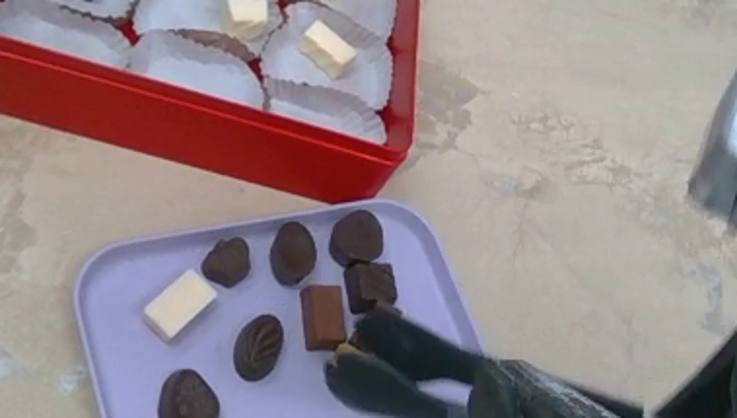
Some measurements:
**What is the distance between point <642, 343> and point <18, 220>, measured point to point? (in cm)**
39.2 centimeters

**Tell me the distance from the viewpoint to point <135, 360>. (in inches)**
Approximately 16.3 inches.

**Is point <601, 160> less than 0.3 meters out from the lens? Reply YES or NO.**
NO

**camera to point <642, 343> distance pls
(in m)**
0.556 meters from the camera.

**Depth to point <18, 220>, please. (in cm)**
Roughly 42.9 centimeters from the viewpoint.

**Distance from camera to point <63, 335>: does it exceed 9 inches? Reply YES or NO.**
YES

